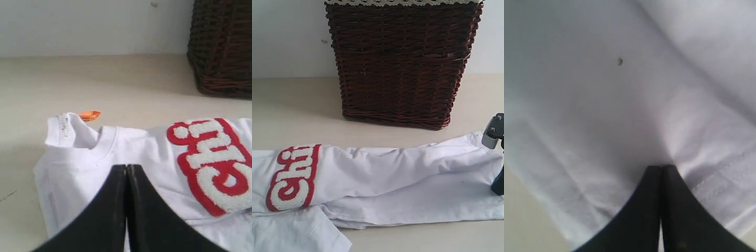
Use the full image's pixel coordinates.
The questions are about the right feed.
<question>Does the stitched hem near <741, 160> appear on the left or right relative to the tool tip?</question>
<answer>Right for the stitched hem near <741, 160>.</answer>
